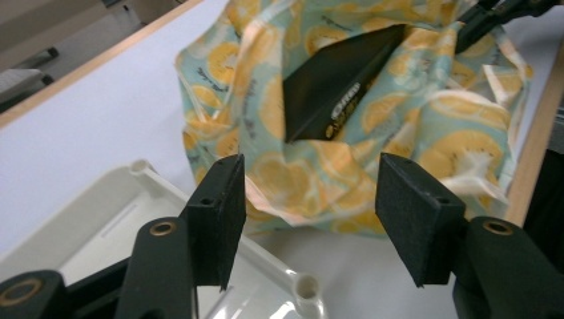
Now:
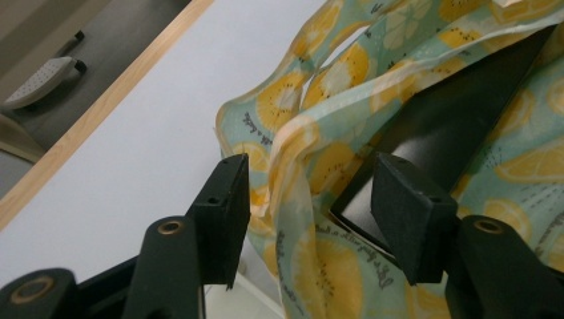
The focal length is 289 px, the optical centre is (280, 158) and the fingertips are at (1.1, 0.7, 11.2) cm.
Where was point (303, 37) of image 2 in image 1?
[235, 8]
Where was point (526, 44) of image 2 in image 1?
[385, 32]
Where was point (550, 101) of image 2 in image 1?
[387, 69]
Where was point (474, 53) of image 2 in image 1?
[353, 30]
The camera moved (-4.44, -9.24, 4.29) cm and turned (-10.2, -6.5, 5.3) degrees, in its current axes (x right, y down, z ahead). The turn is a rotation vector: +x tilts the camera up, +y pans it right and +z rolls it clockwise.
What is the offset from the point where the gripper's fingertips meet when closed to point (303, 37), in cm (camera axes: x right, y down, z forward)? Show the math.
Same point in image 1: (235, 8)
Lens distortion: small
Corrected for the turn = (235, 8) rotated by (10.2, 6.5, -5.3) degrees = (247, -58)
Parallax in y = -58 − 37 = -95 px
Pixels from centre = -58 − 158 = -216 px
Depth = (focal length × move down − pixels from centre × move ahead) / parallax = (289 × (-9.24) − (-216) × 4.29) / (-95) = (-2670.36 − (-926.64)) / (-95) = -1743.72 / (-95) = 18.4 cm
Right of the camera = (x − centre x) × depth / focal length = (303 − 280) × 18.4 / 289 = 1.5 cm
Down from the camera = (y − centre y) × depth / focal length = (37 − 158) × 18.4 / 289 = -7.7 cm
From the fingertips = (right, down, depth) − fingertips = (1.5, -7.7, 18.4) − (1.1, 0.7, 11.2) = (0.4, -8.4, 7.2) cm
If I closed now, would that point be between the fingertips? no
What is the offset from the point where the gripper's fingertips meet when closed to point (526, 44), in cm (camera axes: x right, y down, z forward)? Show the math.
Same point in image 1: (385, 32)
Lens distortion: small
Corrected for the turn = (385, 32) rotated by (10.2, 6.5, -5.3) degrees = (421, -57)
Parallax in x = 421 − 526 = -105 px
Pixels from centre = 421 − 280 = 141 px
Depth = (focal length × move right − pixels from centre × move ahead) / parallax = (289 × (-4.44) − 141 × 4.29) / (-105) = (-1283.16 − 604.89) / (-105) = -1888.05 / (-105) = 18.0 cm
Right of the camera ≈ 15.5 cm
Down from the camera ≈ -7.2 cm
From the fingertips = (right, down, depth) − fingertips = (15.5, -7.2, 18.0) − (1.1, 0.7, 11.2) = (14.4, -7.9, 6.8) cm
If I closed now, would that point be between the fingertips? no
